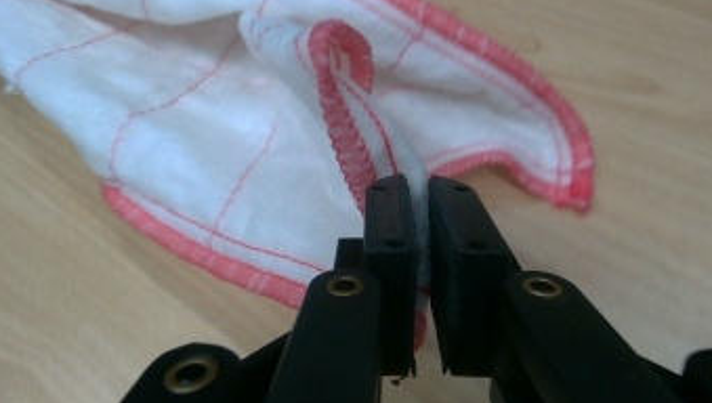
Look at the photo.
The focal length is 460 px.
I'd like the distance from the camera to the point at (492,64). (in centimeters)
16.7 cm
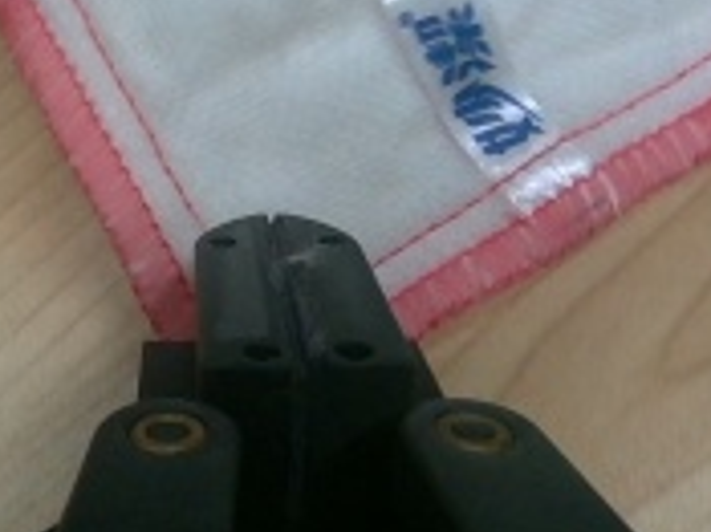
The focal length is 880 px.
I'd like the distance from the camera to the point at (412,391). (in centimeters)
7.8 cm
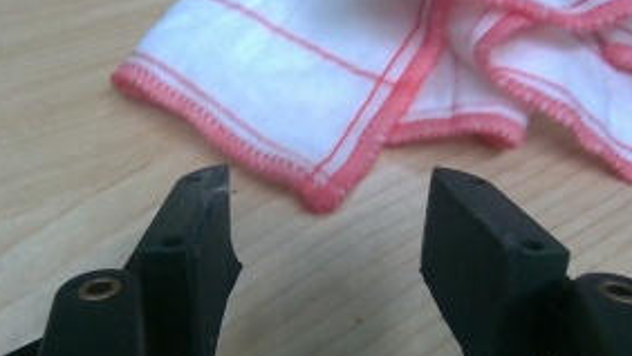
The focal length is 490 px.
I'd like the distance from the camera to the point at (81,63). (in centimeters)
15.6 cm
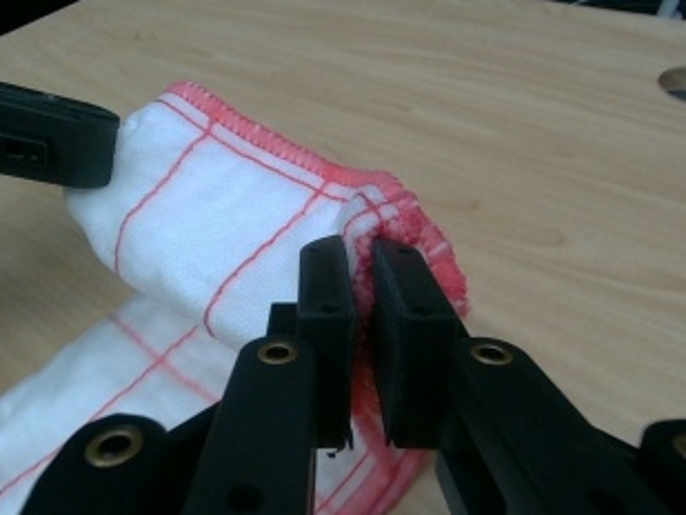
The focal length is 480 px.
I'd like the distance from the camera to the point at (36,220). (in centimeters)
25.8 cm
